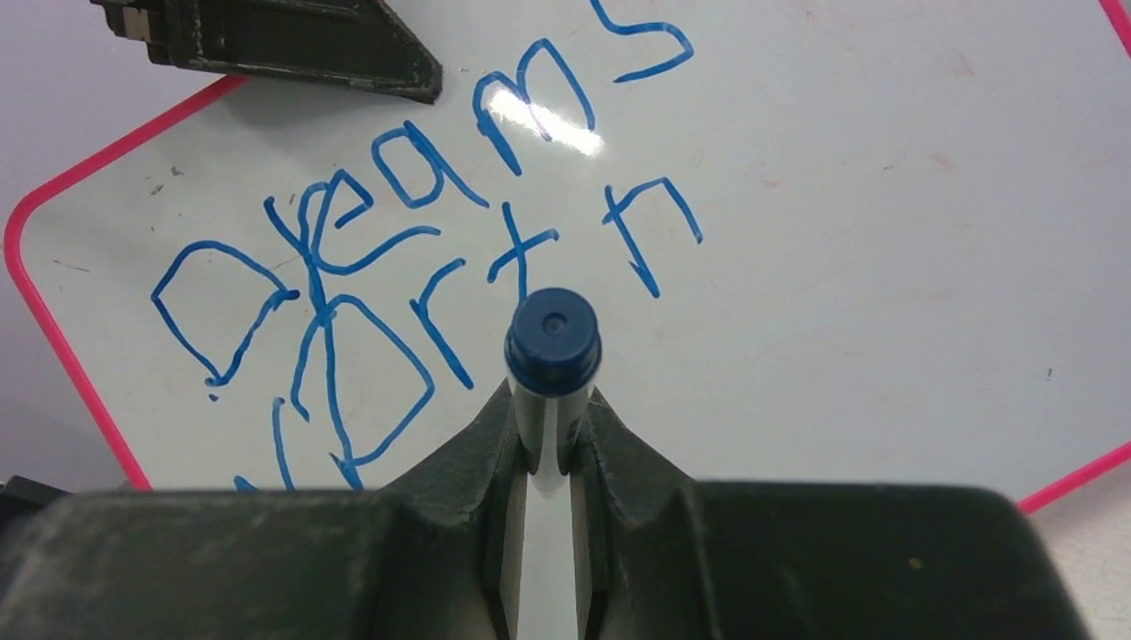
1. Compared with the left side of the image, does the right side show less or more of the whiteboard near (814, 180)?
More
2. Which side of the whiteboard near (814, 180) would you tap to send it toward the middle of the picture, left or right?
Right
